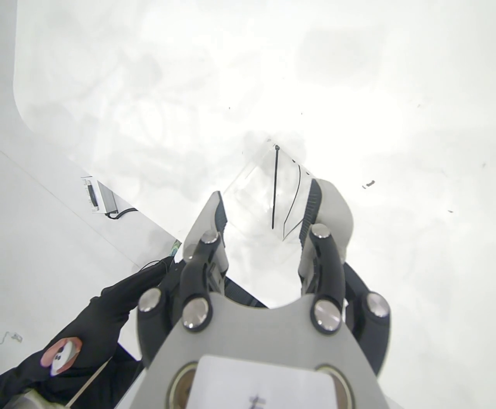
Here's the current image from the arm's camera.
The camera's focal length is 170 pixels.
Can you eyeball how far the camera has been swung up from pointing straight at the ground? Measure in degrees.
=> 25°
